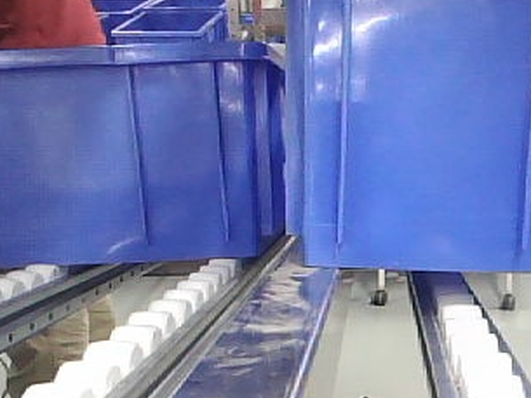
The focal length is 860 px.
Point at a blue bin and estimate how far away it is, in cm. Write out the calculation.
Pixel: (94, 155)
Endpoints: (50, 50), (59, 262)
Size in the image = sqrt((59 - 50)^2 + (262 - 50)^2) = 212 px
True size ≈ 17.5 cm
Depth = focal length * true size / size in the image = 860 * 17.5 / 212 = 71.0 cm
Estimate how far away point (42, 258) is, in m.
0.73
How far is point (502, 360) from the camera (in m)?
0.40
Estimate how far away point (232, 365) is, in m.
0.35
